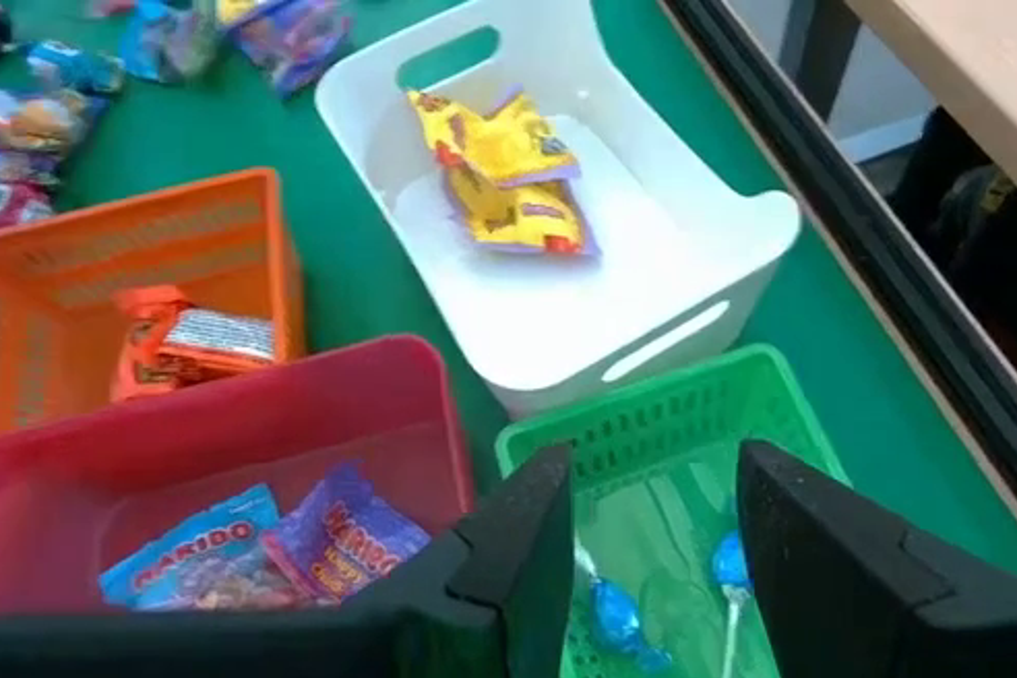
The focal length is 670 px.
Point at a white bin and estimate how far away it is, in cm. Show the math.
Location: (573, 323)
Opposite edges: (420, 273), (666, 125)
Size in the image = √((666 − 420)² + (273 − 125)²) = 287 px
Real size ≈ 14.2 cm
Distance = focal length × real size ÷ size in the image = 670 × 14.2 ÷ 287 = 33.1 cm
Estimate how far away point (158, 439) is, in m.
0.27
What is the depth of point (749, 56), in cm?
38.8
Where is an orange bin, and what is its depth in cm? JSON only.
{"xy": [25, 321], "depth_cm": 32.4}
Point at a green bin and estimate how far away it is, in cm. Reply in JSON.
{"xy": [656, 435], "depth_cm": 27.8}
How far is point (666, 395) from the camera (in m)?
0.26
